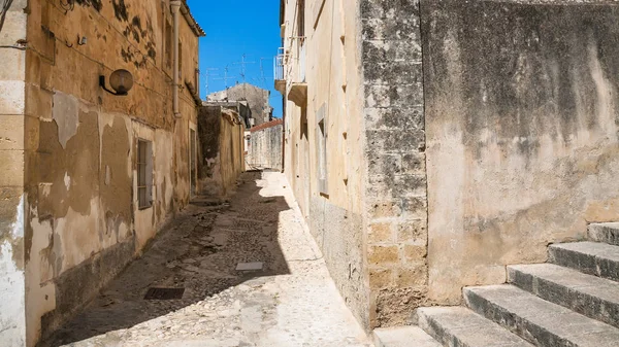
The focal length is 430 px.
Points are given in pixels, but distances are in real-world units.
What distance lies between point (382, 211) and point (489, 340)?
1.37m

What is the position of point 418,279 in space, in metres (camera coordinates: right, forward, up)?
(1.03, 4.11, -1.00)

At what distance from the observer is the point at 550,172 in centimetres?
430

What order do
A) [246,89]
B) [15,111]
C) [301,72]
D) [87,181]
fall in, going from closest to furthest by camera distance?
1. [15,111]
2. [87,181]
3. [301,72]
4. [246,89]

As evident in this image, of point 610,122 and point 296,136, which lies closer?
point 610,122

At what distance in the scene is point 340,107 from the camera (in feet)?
16.5

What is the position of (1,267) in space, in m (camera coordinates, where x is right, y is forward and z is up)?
(-2.64, 3.73, -0.80)

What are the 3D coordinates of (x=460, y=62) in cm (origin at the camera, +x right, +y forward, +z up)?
(147, 422, 108)

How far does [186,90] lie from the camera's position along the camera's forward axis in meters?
11.4

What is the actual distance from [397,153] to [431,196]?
1.74ft

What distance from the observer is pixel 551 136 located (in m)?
4.30

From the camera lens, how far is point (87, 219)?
515 centimetres

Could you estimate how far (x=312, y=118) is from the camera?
8430mm

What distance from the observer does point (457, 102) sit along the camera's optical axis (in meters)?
4.18

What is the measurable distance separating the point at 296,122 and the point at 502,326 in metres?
9.92

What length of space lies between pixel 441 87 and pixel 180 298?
4.05 metres

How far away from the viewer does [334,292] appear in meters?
5.65

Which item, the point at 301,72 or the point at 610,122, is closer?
the point at 610,122

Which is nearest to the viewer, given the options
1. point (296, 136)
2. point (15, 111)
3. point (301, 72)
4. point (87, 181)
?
point (15, 111)

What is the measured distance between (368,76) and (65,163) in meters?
3.26

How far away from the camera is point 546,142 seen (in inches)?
169

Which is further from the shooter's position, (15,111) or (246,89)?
(246,89)

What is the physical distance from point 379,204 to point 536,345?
1.65 metres
